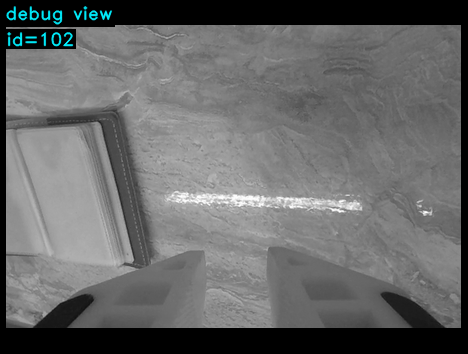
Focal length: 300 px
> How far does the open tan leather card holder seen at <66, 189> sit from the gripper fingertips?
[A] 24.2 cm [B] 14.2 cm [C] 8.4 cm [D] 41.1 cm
[B] 14.2 cm
